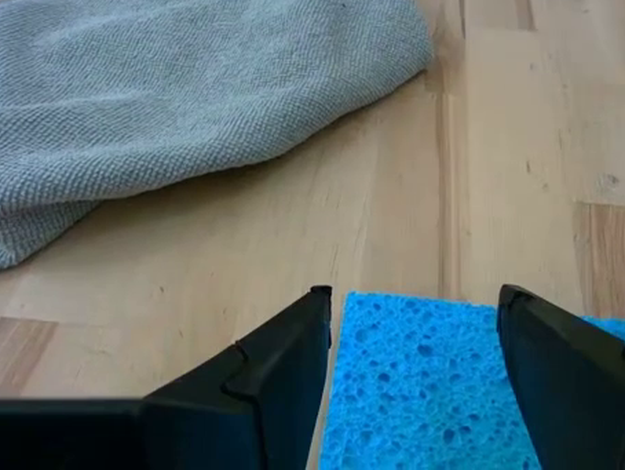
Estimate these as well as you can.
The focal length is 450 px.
Q1. Looking at the image, is the blue sponge at [442, 389] situated on the gripper's left or right?
A1. Right

Q2. how far do the fingers have to go forward to get to the blue sponge at [442, 389]
In m, please.
A2. 0.018 metres

Q3. Am I supposed to move up or down in my camera frame to point at the blue sponge at [442, 389]?
A3. Down

